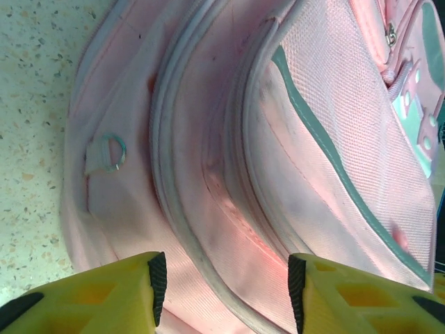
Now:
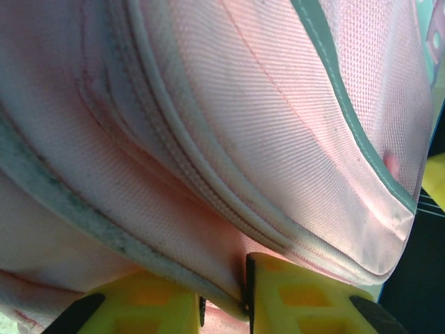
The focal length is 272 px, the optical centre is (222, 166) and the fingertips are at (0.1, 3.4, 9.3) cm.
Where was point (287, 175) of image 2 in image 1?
[310, 226]
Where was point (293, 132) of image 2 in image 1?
[314, 202]
